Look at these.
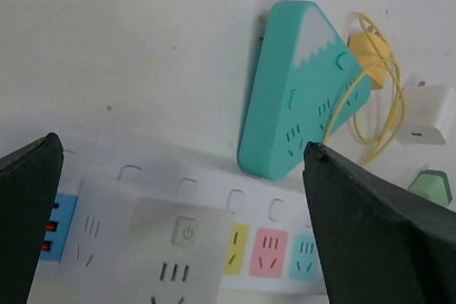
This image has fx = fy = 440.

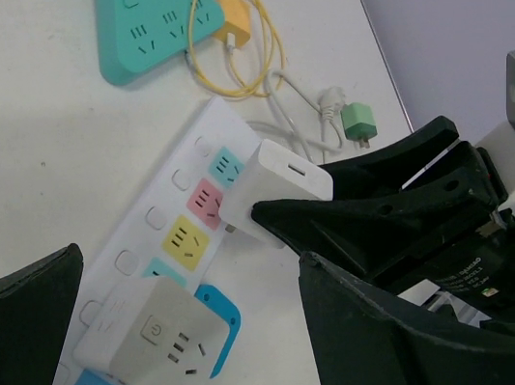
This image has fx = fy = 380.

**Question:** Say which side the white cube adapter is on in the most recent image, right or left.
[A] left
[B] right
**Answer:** A

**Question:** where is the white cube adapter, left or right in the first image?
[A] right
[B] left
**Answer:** B

